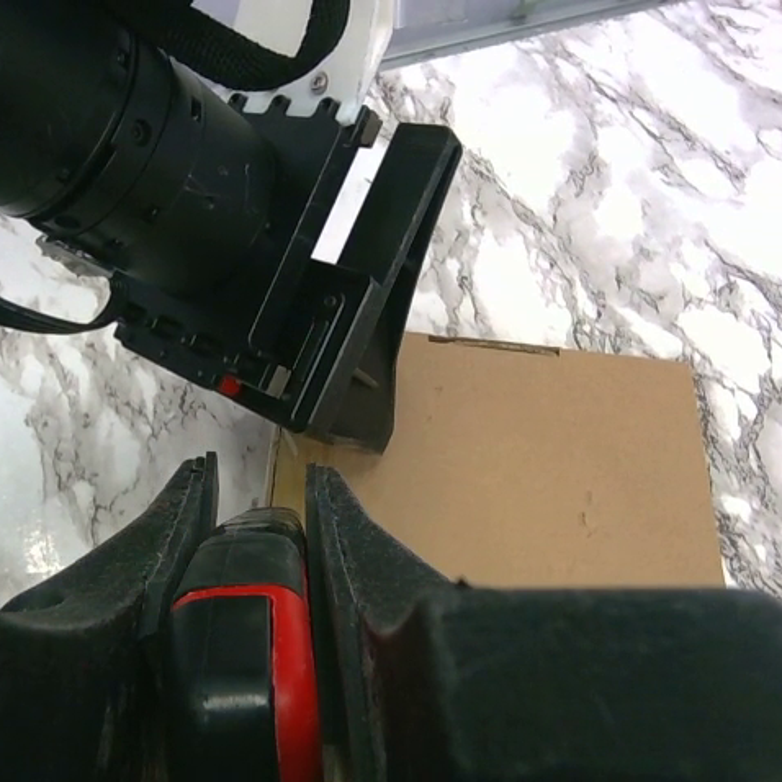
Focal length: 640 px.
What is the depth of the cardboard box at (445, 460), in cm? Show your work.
True span ~ 18.1 cm
Endpoints: (279, 445), (709, 484)
Span in pixels = sqrt((709 - 279)**2 + (484 - 445)**2) = 432 px
Distance = focal length * true span / span in pixels = 640 * 18.1 / 432 = 26.8 cm
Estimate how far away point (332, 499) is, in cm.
11.6
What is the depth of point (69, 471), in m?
0.323
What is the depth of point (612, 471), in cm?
26.7
